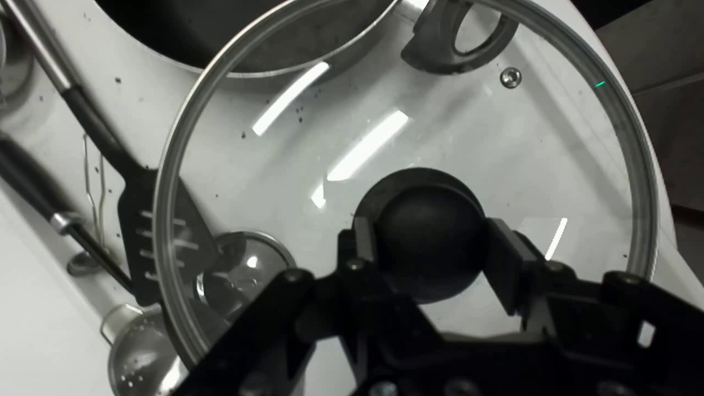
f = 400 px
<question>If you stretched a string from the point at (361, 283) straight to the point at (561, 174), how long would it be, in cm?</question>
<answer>32.1 centimetres</answer>
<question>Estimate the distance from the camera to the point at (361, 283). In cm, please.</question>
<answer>11.6 centimetres</answer>
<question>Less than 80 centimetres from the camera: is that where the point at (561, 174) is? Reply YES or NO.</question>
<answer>YES</answer>
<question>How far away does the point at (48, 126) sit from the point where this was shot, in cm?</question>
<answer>40.1 centimetres</answer>
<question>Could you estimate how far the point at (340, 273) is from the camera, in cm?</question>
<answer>12.3 centimetres</answer>
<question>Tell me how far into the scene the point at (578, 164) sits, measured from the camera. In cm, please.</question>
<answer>36.9 centimetres</answer>
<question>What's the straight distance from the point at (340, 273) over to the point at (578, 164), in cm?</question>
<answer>32.8 centimetres</answer>
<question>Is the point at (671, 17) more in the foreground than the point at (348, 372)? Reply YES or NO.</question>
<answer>NO</answer>
